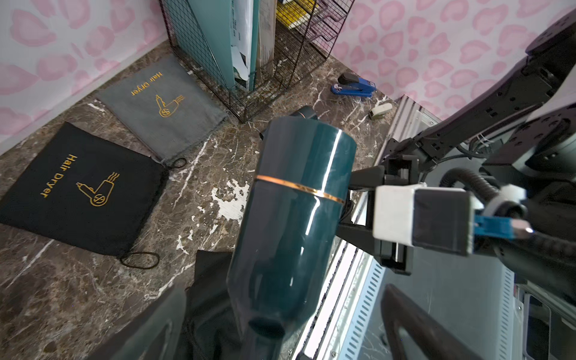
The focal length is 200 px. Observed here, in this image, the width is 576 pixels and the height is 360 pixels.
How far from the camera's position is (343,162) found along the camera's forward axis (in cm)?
12.6

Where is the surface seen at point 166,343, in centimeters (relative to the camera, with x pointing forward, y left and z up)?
(8.1, 4.6, -6.2)

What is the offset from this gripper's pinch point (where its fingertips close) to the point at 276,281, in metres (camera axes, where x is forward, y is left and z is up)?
(0.014, 0.003, -0.001)

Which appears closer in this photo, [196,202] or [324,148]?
[324,148]

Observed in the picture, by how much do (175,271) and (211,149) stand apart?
0.885ft

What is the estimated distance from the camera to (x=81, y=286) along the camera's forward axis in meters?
0.369

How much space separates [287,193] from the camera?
11.5cm

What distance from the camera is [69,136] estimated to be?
431mm

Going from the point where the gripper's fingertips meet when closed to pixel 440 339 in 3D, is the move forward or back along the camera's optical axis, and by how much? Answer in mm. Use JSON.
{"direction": "back", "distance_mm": 32}

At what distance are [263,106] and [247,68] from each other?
11.5 cm

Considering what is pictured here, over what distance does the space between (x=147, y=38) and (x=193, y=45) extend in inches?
7.08

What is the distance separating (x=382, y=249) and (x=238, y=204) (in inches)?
14.08

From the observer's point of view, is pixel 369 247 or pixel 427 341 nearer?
pixel 427 341

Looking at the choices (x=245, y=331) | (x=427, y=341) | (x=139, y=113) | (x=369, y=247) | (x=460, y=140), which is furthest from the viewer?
(x=139, y=113)

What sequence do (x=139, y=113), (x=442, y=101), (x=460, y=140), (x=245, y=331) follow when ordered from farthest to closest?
(x=442, y=101), (x=139, y=113), (x=460, y=140), (x=245, y=331)

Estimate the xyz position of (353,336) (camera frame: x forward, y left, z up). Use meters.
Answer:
(0.443, -0.159, -0.324)

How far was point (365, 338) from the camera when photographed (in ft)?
1.465

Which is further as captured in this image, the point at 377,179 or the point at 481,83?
the point at 481,83

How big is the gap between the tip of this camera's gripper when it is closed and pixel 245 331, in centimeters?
4.0

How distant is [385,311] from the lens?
91 mm

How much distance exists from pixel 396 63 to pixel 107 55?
861 millimetres

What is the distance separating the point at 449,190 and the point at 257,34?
1.535ft

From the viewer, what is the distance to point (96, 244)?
382mm

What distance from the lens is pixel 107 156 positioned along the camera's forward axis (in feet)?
1.434

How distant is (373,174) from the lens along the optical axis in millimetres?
188

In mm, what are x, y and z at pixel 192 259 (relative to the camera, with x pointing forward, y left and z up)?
(423, 185, -158)

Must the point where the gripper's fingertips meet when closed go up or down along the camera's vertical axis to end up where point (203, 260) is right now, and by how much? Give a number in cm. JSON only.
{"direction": "down", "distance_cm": 10.7}
